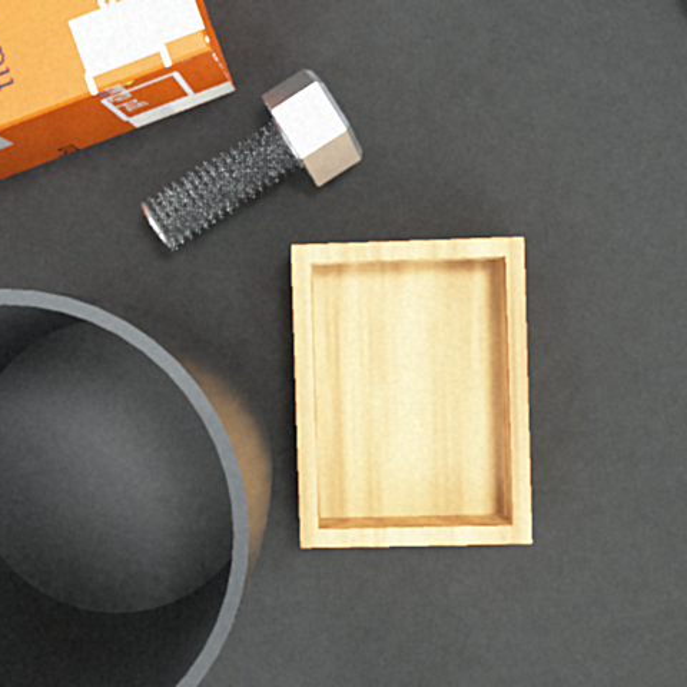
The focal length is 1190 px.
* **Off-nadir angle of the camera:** 2 degrees
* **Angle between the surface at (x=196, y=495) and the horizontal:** 0 degrees
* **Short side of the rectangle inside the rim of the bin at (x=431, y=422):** 5 cm
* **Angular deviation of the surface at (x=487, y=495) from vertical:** 90 degrees
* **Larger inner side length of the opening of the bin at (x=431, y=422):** 7 cm
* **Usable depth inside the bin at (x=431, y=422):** 2 cm
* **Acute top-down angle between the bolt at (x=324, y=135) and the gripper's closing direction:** 33 degrees
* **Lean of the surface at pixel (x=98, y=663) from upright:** 2 degrees
